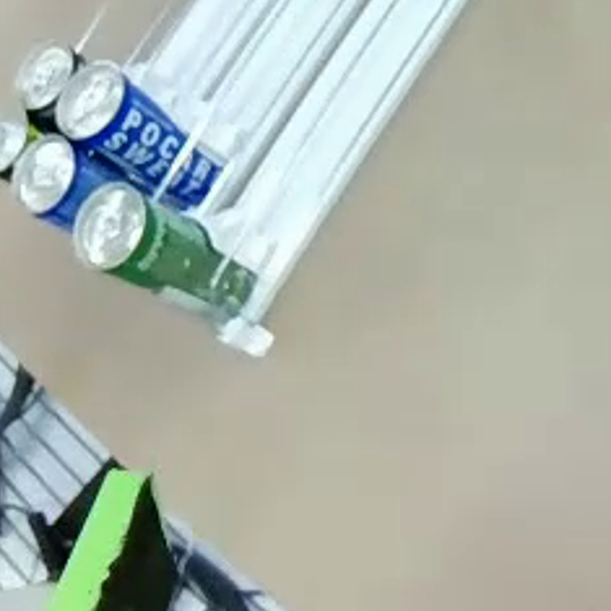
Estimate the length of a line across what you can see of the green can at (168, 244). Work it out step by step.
Actual size ≈ 4.9 cm
Edges: (146, 286), (185, 215)
Size in the image = √((185 − 146)² + (286 − 215)²) = 81 px
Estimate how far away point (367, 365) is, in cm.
59.5
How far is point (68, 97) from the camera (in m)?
0.563
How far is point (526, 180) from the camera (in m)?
0.602
